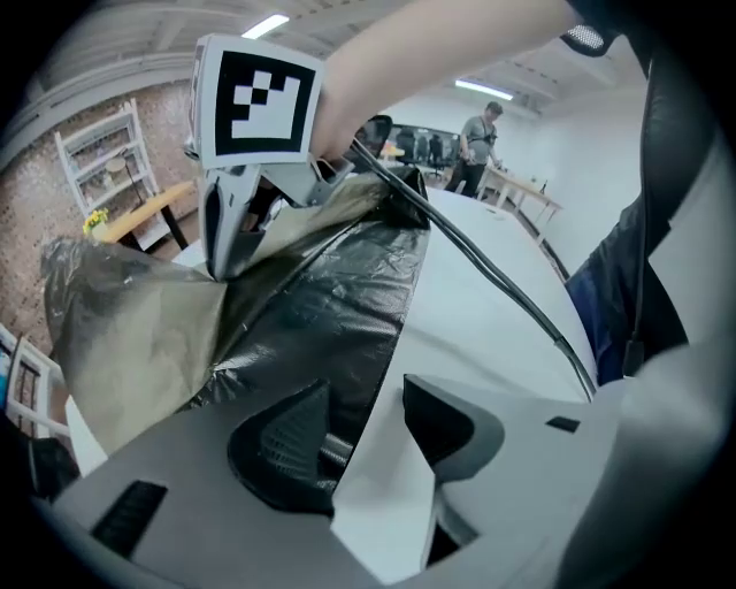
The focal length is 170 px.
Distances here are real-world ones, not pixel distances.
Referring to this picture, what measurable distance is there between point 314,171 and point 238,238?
0.278ft

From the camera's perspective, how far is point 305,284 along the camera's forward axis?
0.167 metres

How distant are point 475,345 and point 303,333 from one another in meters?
0.148

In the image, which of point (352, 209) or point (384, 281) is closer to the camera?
point (384, 281)

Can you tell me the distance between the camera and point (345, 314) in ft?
0.488

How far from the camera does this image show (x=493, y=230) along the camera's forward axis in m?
0.296

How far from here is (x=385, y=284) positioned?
0.175 m

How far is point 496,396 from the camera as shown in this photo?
0.338 feet

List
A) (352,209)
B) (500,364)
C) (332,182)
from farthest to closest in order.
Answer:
(352,209) > (332,182) > (500,364)

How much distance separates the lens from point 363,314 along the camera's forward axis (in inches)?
5.90

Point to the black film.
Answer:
[335,310]

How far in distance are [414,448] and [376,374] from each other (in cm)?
5.5

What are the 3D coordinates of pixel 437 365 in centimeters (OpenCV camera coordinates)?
(5.6, 5.8, 12.2)

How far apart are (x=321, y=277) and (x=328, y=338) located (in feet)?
0.223

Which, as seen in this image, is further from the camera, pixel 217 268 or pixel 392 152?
pixel 392 152

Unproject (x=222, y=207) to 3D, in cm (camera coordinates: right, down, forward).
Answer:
(-10.5, -6.2, 10.0)

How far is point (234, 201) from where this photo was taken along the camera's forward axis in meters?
0.098

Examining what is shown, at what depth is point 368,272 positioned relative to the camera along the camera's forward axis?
0.605 feet
